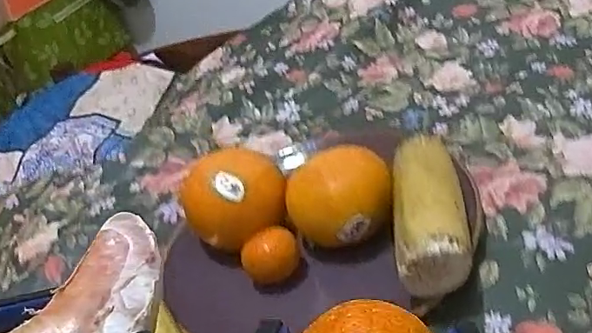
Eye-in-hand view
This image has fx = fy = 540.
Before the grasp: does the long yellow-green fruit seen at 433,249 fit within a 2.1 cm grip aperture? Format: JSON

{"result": false}

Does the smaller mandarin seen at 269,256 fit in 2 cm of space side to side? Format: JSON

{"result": false}

